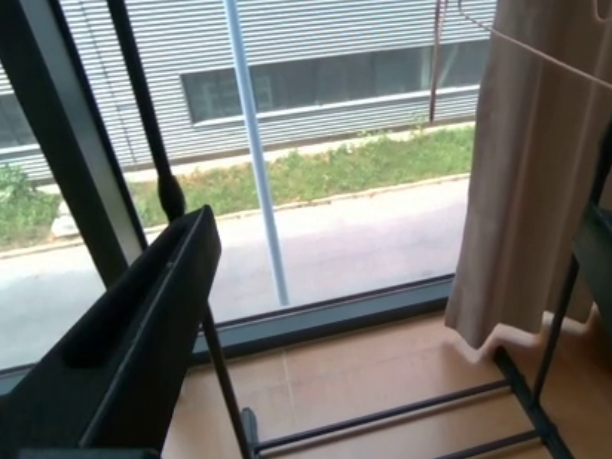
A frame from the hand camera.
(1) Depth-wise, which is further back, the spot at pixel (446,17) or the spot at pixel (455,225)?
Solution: It would be the spot at pixel (455,225).
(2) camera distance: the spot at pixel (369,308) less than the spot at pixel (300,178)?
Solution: no
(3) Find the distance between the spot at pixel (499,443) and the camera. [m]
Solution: 1.20 metres, roughly.
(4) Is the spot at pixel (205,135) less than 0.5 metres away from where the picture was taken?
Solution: no
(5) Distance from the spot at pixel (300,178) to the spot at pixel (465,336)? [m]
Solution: The distance is about 0.67 metres.
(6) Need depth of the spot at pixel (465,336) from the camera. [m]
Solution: The depth is 1.38 metres.
